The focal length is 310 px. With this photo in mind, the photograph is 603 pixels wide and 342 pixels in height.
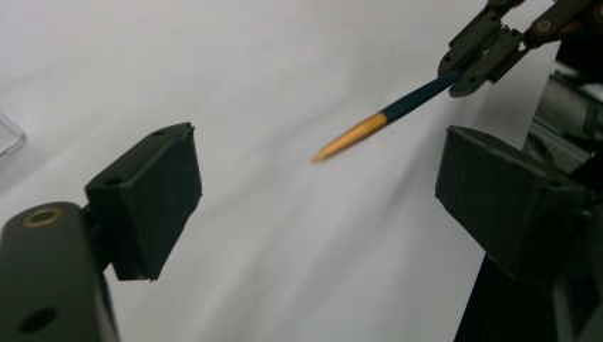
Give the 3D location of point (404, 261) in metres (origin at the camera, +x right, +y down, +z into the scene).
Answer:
(0.066, 0.058, 0.197)

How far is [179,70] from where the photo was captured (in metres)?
0.236

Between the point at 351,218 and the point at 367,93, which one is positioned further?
the point at 367,93

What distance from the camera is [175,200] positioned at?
8.9 centimetres

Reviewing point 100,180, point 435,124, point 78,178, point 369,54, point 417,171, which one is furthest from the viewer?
point 369,54

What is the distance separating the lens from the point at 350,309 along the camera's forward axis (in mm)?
177

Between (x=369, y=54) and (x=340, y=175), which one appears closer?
(x=340, y=175)

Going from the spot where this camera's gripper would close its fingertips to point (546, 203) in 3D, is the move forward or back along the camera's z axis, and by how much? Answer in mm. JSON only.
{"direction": "back", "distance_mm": 41}

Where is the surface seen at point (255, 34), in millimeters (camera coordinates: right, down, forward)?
(-40, -118, 268)

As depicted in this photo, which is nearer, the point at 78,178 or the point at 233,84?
the point at 78,178

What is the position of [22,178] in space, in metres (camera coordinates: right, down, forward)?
(-0.164, 0.004, 0.179)

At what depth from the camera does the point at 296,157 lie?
0.218 meters

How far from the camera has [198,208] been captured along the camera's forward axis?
189mm

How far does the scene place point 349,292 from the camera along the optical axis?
0.596ft

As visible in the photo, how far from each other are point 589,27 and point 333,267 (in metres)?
0.176

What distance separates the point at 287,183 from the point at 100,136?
0.414 ft

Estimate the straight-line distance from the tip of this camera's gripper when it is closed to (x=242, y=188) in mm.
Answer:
103

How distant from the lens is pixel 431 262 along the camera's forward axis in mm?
200

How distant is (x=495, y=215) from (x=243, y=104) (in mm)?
189

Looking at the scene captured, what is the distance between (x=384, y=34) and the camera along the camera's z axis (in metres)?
0.298

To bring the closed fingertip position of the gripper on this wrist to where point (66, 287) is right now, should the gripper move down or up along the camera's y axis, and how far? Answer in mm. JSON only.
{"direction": "down", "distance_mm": 24}

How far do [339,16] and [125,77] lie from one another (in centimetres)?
19.8

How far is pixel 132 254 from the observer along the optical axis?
7.4 cm

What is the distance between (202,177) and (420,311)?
158mm

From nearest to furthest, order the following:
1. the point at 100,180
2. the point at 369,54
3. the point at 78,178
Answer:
the point at 100,180 < the point at 78,178 < the point at 369,54

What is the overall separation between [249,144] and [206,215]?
0.058m

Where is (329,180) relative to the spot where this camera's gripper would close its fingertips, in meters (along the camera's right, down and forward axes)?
(0.014, 0.011, 0.107)
